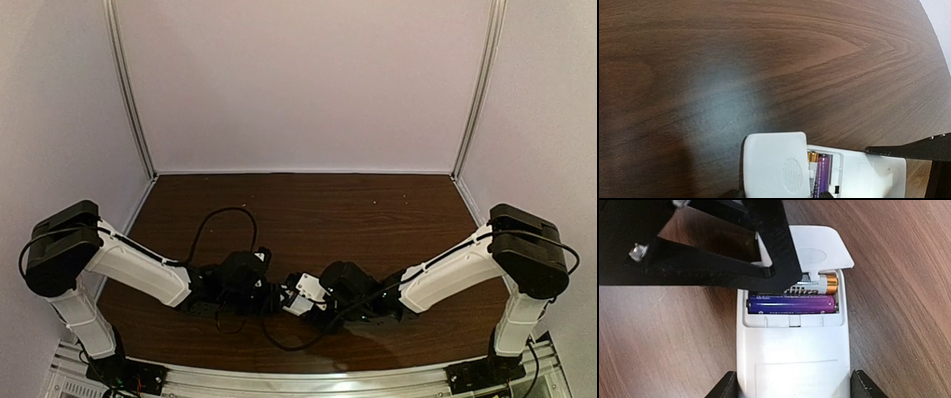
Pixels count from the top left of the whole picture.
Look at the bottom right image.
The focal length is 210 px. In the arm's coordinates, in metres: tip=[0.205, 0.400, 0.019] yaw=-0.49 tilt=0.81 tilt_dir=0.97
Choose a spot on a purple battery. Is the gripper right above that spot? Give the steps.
Purple battery: at (792, 304)
Going straight down, the gripper lands at: (795, 383)
Error right in the image ~ -0.002 m
Error up in the image ~ 0.038 m
Image right, in the arm's axes = (cos(yaw), sin(yaw)) = (cos(-0.49), sin(-0.49)) = (0.882, -0.471)
Image up, in the arm's axes = (-sin(yaw), cos(yaw)) = (0.471, 0.882)
Move = error right * image right + error up * image up = -0.002 * (0.882, -0.471) + 0.038 * (0.471, 0.882) = (0.016, 0.034) m
Goal = tip + move = (0.205, 0.400) + (0.016, 0.034) = (0.221, 0.434) m
Distance to move = sqrt(0.016**2 + 0.034**2) = 0.038 m
Lined up (within 0.02 m)? 0.038 >= 0.02, so no
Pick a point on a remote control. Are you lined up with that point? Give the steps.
Remote control: at (792, 365)
Going straight down, the gripper lands at: (795, 383)
Error right in the image ~ -0.002 m
Error up in the image ~ 0.009 m
Image right, in the arm's axes = (cos(yaw), sin(yaw)) = (cos(-0.49), sin(-0.49)) = (0.882, -0.471)
Image up, in the arm's axes = (-sin(yaw), cos(yaw)) = (0.471, 0.882)
Move = error right * image right + error up * image up = -0.002 * (0.882, -0.471) + 0.009 * (0.471, 0.882) = (0.002, 0.009) m
Goal = tip + move = (0.205, 0.400) + (0.002, 0.009) = (0.207, 0.409) m
Distance to move = sqrt(0.002**2 + 0.009**2) = 0.009 m
Lined up (within 0.02 m)? 0.009 < 0.02, so yes
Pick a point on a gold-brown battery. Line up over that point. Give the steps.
Gold-brown battery: at (826, 283)
Going straight down, the gripper lands at: (795, 383)
Error right in the image ~ 0.015 m
Error up in the image ~ 0.049 m
Image right, in the arm's axes = (cos(yaw), sin(yaw)) = (cos(-0.49), sin(-0.49)) = (0.882, -0.471)
Image up, in the arm's axes = (-sin(yaw), cos(yaw)) = (0.471, 0.882)
Move = error right * image right + error up * image up = 0.015 * (0.882, -0.471) + 0.049 * (0.471, 0.882) = (0.036, 0.036) m
Goal = tip + move = (0.205, 0.400) + (0.036, 0.036) = (0.241, 0.436) m
Distance to move = sqrt(0.036**2 + 0.036**2) = 0.051 m
Lined up to begin with (within 0.02 m)? 0.051 >= 0.02, so no
